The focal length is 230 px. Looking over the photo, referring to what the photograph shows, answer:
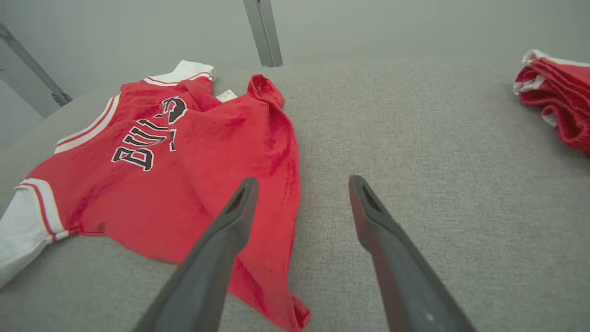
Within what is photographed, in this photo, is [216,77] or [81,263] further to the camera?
[216,77]

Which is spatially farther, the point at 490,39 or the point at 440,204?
the point at 490,39

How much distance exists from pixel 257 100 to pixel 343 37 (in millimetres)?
502

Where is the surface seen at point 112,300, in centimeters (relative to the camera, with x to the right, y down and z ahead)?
(-15.7, 11.7, 18.9)

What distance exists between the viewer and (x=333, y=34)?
63.5cm

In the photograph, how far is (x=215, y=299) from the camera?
0.063 meters

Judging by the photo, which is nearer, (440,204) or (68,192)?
(440,204)

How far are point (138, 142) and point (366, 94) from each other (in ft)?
1.031

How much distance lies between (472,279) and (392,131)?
0.151 metres

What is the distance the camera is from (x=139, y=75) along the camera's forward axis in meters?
0.869

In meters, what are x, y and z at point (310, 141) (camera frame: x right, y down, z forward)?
(0.018, -0.026, 0.258)

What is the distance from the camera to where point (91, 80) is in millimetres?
932

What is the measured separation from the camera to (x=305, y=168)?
0.233 m

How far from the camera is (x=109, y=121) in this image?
0.333 m

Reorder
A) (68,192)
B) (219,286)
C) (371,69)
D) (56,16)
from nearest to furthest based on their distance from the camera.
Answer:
(219,286), (68,192), (371,69), (56,16)

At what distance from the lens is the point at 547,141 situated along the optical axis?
21.1 cm

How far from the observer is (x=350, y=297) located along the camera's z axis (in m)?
0.159

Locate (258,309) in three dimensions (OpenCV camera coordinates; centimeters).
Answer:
(-2.5, 10.1, 15.8)

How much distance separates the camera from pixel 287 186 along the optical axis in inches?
7.80

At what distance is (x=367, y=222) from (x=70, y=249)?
30.4cm

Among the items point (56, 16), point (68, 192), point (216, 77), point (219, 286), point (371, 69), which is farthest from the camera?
point (56, 16)

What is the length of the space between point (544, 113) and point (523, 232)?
153 mm

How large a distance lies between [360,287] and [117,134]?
13.80 inches
